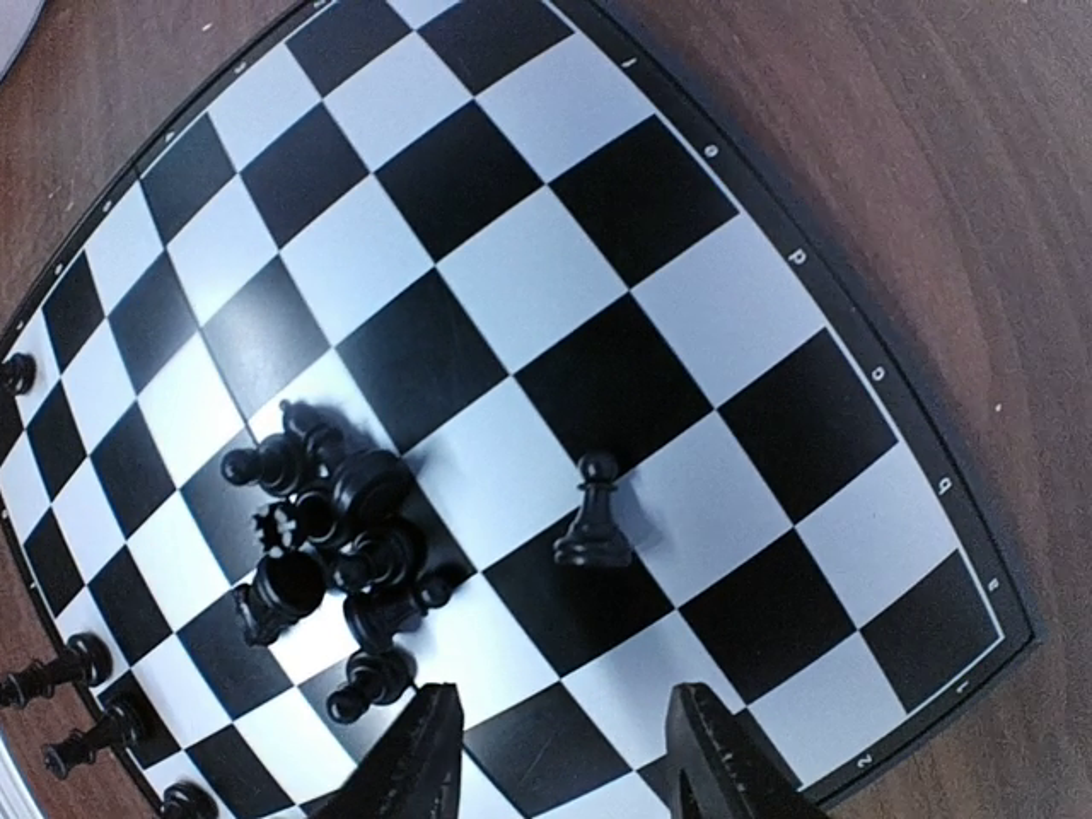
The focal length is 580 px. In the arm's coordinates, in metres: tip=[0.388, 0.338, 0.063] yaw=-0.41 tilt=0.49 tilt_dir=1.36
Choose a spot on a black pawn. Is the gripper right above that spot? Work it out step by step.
Black pawn: pixel (592, 541)
Going straight down, the gripper lands at: (578, 655)
Offset right in the picture ≈ 0.005 m
Offset up in the picture ≈ 0.029 m
Picture right, in the arm's axes = (cos(yaw), sin(yaw)) = (cos(-0.41), sin(-0.41)) = (0.917, -0.399)
Picture up, in the arm's axes = (-sin(yaw), cos(yaw)) = (0.399, 0.917)
Move = offset right × picture right + offset up × picture up = 0.005 × (0.917, -0.399) + 0.029 × (0.399, 0.917) = (0.016, 0.025) m
New position = tip + move = (0.388, 0.338) + (0.016, 0.025) = (0.404, 0.363) m
Length of the move = √(0.016² + 0.025²) = 0.030 m
Lined up (within 0.02 m)? 0.030 ≥ 0.02, so no
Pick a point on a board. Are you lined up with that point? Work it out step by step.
Board: pixel (449, 222)
Going straight down, the gripper lands at: (578, 655)
Offset right in the picture ≈ -0.027 m
Offset up in the picture ≈ 0.100 m
Picture right, in the arm's axes = (cos(yaw), sin(yaw)) = (cos(-0.41), sin(-0.41)) = (0.917, -0.399)
Picture up, in the arm's axes = (-sin(yaw), cos(yaw)) = (0.399, 0.917)
Move = offset right × picture right + offset up × picture up = -0.027 × (0.917, -0.399) + 0.100 × (0.399, 0.917) = (0.015, 0.102) m
New position = tip + move = (0.388, 0.338) + (0.015, 0.102) = (0.403, 0.440) m
Length of the move = √(0.015² + 0.102²) = 0.103 m
Lined up (within 0.02 m)? 0.103 ≥ 0.02, so no
